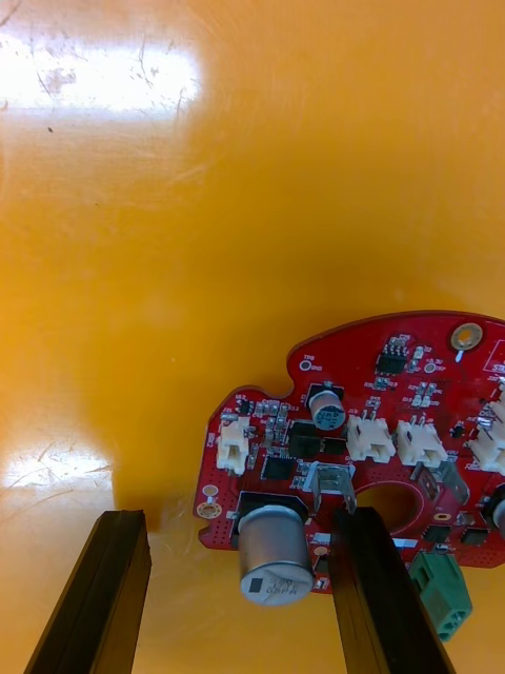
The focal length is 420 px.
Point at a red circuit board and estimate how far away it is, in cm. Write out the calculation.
Position in the image: (462, 390)
Endpoints: (205, 439), (472, 439)
Size in pixels = 472 - 205 = 267 px
Physical size ~ 5.9 cm
Depth = focal length * physical size / size in pixels = 420 * 5.9 / 267 = 9.3 cm
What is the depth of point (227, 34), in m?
0.073
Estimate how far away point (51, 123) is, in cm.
7.6
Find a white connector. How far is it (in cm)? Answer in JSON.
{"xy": [362, 438], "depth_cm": 8.3}
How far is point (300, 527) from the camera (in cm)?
9.5
